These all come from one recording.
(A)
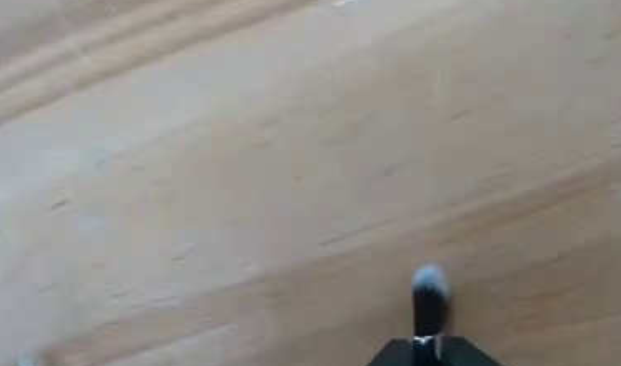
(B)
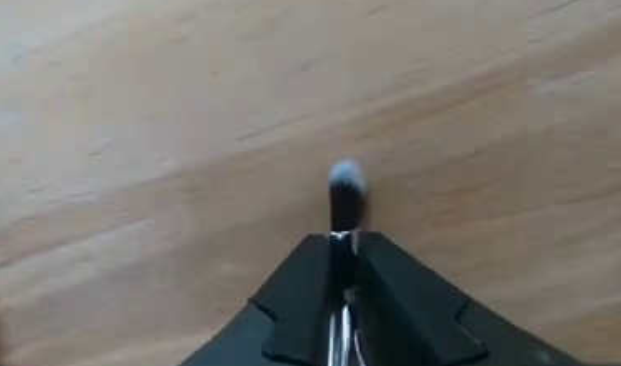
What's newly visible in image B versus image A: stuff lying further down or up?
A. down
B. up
A.
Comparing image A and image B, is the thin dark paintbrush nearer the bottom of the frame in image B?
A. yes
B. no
B.
